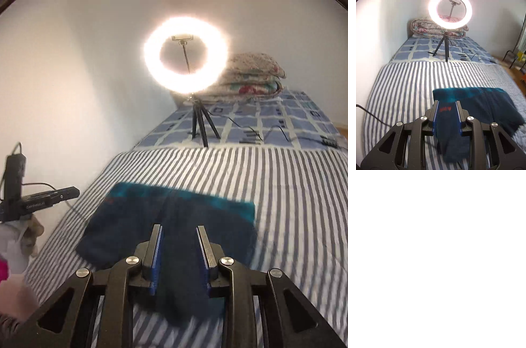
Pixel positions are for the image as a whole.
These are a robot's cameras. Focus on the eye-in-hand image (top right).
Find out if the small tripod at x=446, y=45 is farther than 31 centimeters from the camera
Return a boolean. True
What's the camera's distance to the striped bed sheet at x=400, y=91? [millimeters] 306 millimeters
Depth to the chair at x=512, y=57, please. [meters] 1.377 meters
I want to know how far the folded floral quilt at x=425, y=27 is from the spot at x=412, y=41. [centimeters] 25.1 centimeters
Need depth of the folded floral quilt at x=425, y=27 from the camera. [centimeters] 77.9 centimeters
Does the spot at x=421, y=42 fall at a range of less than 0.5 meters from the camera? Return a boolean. False
